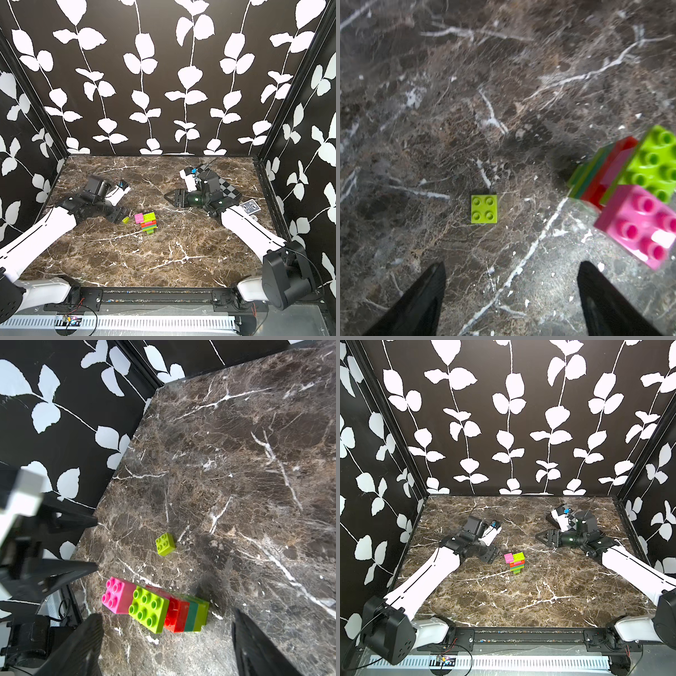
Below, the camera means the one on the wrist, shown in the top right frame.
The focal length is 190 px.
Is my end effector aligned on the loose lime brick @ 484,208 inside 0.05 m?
No

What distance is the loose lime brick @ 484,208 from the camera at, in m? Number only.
0.228

